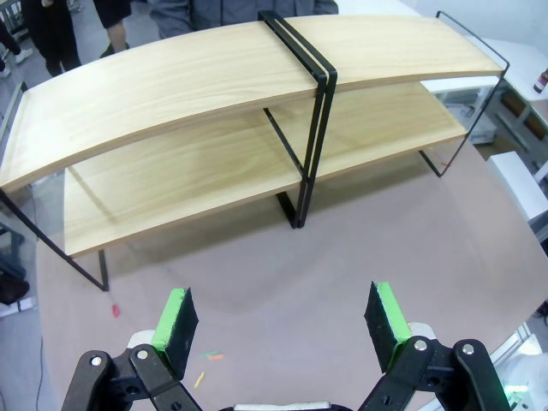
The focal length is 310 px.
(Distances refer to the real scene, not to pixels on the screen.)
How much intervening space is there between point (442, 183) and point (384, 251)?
0.878 ft

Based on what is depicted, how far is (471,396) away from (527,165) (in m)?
2.571

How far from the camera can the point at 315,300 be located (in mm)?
550

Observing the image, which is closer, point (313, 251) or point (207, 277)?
point (207, 277)

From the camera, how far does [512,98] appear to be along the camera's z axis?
2104 mm

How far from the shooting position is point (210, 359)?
489 mm

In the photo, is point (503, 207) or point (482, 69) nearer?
point (482, 69)

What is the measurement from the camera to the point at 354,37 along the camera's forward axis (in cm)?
41.0

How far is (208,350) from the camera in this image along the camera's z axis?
496 millimetres

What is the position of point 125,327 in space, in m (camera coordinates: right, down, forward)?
(-0.275, 0.217, 0.503)

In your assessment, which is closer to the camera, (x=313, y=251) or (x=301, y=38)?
(x=301, y=38)

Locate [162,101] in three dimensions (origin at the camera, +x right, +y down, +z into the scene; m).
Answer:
(-0.124, -0.120, 0.315)

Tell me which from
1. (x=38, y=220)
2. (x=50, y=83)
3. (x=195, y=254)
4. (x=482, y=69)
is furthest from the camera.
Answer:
(x=38, y=220)

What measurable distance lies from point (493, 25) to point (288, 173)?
2.190 m

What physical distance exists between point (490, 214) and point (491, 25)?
71.57 inches

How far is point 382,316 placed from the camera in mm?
114

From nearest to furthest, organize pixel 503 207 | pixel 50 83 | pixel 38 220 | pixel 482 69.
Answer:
pixel 50 83, pixel 482 69, pixel 503 207, pixel 38 220

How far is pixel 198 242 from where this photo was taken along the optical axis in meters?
0.599

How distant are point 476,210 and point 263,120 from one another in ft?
1.853

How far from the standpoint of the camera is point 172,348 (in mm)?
103

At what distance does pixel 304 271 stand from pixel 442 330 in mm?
307

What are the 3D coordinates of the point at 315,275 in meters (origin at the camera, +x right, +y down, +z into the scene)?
(0.079, 0.123, 0.576)

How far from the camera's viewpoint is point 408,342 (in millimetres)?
90
